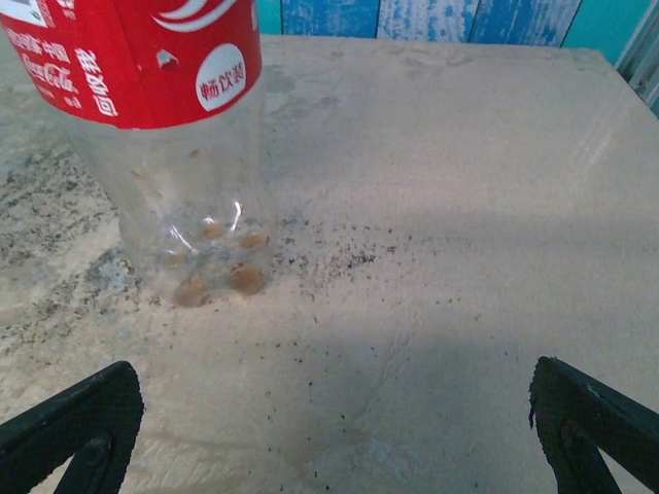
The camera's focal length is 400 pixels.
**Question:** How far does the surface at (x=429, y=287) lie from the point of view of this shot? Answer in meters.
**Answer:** 0.209 m

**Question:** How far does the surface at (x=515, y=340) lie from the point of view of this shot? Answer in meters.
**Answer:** 0.191 m

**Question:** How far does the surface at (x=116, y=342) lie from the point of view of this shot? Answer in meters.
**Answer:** 0.183 m

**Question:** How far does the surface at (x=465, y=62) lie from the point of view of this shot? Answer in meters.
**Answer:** 0.371 m

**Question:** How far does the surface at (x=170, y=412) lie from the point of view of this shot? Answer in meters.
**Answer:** 0.165 m

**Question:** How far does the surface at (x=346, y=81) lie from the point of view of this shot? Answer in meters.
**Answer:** 0.340 m

